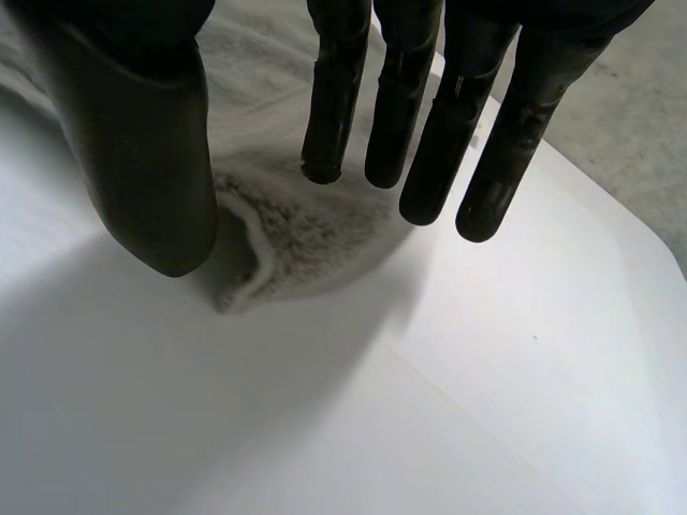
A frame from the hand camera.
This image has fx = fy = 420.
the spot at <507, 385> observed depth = 7.5in
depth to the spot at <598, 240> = 15.7in
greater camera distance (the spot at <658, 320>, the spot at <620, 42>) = the spot at <620, 42>
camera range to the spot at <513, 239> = 11.3in
